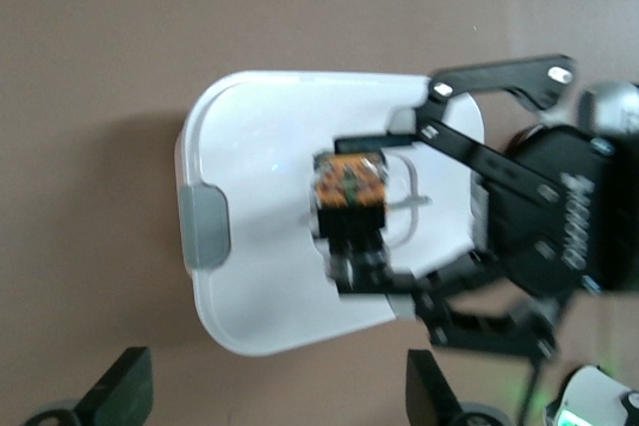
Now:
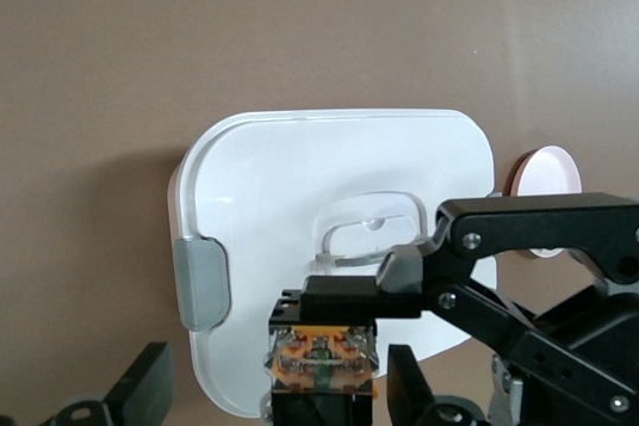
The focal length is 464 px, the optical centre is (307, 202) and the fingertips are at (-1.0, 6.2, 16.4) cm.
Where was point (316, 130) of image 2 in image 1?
[315, 90]
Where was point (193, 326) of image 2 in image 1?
[196, 266]
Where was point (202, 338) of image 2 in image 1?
[203, 277]
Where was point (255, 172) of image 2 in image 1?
[257, 126]
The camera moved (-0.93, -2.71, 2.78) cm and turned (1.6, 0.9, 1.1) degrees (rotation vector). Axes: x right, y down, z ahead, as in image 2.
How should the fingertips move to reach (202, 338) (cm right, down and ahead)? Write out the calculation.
Same point in image 1: (203, 277)
Lens distortion: small
Without the rotation = (203, 277) rotated by (-1.6, -0.9, -1.1) degrees = (196, 293)
Shift in y = 293 - 338 = -45 px
Pixels from centre = 293 - 202 = 91 px
Depth = (focal length * move down - pixels from centre * move ahead) / shift = (464 * (-2.71) - 91 * 2.78) / (-45) = (-1257.44 - 252.98) / (-45) = -1510.42 / (-45) = 33.6 cm
Right of the camera = (x - centre x) * depth / focal length = (202 - 307) * 33.6 / 464 = -7.6 cm
Down from the camera = (y - centre y) * depth / focal length = (338 - 202) * 33.6 / 464 = 9.8 cm
Offset = (right, down, depth) - fingertips = (-7.6, 9.8, 33.6) - (-1.0, 6.2, 16.4) = (-6.6, 3.6, 17.2) cm
Between the fingers? no
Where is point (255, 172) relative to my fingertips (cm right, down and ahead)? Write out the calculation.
Same point in image 1: (257, 126)
Lens distortion: small
Without the rotation = (257, 126) rotated by (-1.6, -0.9, -1.1) degrees = (249, 140)
Shift in y = 140 - 172 = -32 px
Pixels from centre = 140 - 202 = -62 px
Depth = (focal length * move down - pixels from centre * move ahead) / shift = (464 * (-2.71) - (-62) * 2.78) / (-32) = (-1257.44 - (-172.36)) / (-32) = -1085.08 / (-32) = 33.9 cm
Right of the camera = (x - centre x) * depth / focal length = (255 - 307) * 33.9 / 464 = -3.8 cm
Down from the camera = (y - centre y) * depth / focal length = (172 - 202) * 33.9 / 464 = -2.2 cm
Offset = (right, down, depth) - fingertips = (-3.8, -2.2, 33.9) - (-1.0, 6.2, 16.4) = (-2.8, -8.4, 17.5) cm
Between the fingers? no
